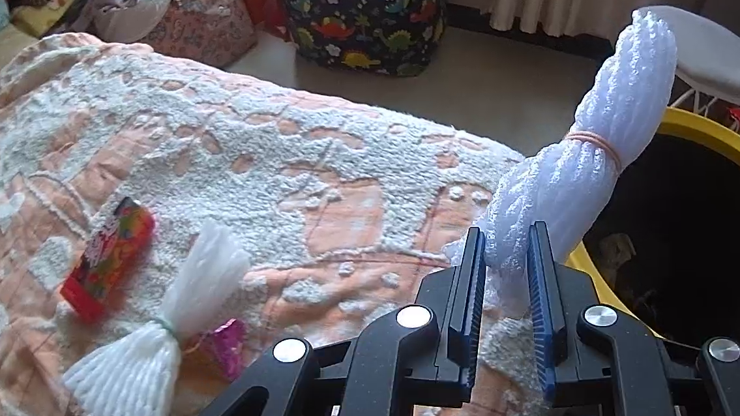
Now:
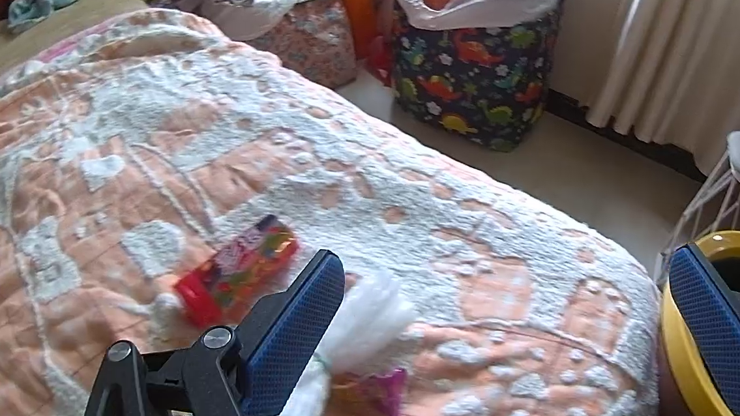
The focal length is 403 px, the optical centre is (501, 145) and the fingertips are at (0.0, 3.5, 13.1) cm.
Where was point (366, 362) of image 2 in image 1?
[213, 320]
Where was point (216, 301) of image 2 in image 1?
[90, 294]
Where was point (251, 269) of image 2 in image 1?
[113, 254]
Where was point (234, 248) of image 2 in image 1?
[97, 239]
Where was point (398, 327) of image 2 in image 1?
[231, 278]
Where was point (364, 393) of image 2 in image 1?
[209, 352]
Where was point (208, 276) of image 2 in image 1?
[81, 272]
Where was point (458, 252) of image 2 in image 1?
[306, 185]
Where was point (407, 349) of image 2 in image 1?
[254, 300]
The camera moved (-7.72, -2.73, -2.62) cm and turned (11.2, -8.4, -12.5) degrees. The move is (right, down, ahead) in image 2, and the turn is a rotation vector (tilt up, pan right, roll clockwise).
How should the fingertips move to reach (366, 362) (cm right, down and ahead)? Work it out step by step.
Same point in image 1: (213, 320)
Lens distortion: too large to triangulate
Depth by eye ≈ 18.0 cm
Right of the camera ≈ -7.1 cm
Down from the camera ≈ 11.3 cm
Offset = (right, down, depth) - fingertips = (-7.1, 11.3, 18.0) - (0.0, 3.5, 13.1) = (-7.1, 7.8, 4.9) cm
If I closed now, would that point be between the fingertips? no
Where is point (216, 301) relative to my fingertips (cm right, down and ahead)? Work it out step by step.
Same point in image 1: (90, 294)
Lens distortion: too large to triangulate
Depth by eye ≈ 17.6 cm
Right of the camera ≈ -16.4 cm
Down from the camera ≈ 9.0 cm
Offset = (right, down, depth) - fingertips = (-16.4, 9.0, 17.6) - (0.0, 3.5, 13.1) = (-16.4, 5.5, 4.5) cm
If I closed now, would that point be between the fingertips? no
